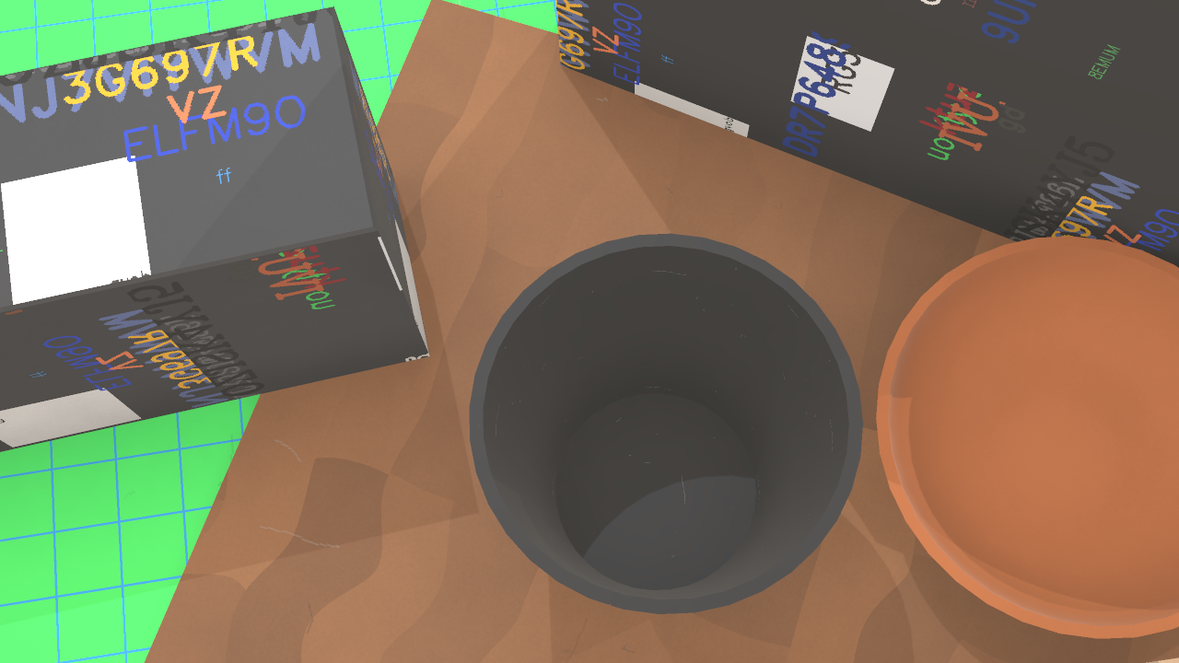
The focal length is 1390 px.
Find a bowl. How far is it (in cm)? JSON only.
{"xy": [1044, 433], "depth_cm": 37.6}
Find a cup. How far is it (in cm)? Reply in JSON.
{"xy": [666, 424], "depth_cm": 37.9}
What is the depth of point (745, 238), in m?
0.400
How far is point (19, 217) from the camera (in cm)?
30.5
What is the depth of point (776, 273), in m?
0.312
